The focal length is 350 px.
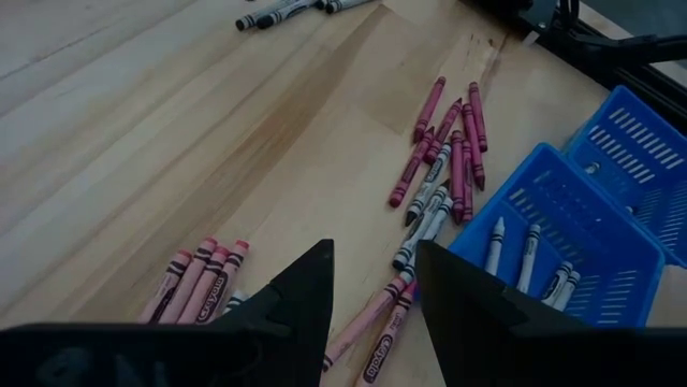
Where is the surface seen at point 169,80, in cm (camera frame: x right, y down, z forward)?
(-12.8, -8.5, 25.1)

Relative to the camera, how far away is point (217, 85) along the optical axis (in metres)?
0.261

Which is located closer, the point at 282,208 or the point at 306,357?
the point at 306,357

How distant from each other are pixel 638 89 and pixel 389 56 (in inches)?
13.12

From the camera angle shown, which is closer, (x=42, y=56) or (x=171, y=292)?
(x=171, y=292)

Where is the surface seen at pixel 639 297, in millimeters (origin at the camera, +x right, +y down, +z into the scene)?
(187, 64, 220)

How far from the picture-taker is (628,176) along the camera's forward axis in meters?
0.354

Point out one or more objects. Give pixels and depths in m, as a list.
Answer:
- magenta crayons (204, 285): 0.190 m

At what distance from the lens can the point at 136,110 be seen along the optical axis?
0.233 meters

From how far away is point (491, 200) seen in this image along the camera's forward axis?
213mm

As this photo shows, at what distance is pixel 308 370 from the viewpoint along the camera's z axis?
6.7cm

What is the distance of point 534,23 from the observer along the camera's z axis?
403mm

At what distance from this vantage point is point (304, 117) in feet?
0.892

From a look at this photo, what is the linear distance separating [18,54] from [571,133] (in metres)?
0.478

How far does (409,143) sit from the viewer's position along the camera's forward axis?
11.52 inches

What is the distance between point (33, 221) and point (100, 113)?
0.258 feet

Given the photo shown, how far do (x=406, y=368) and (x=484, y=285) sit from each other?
159 mm
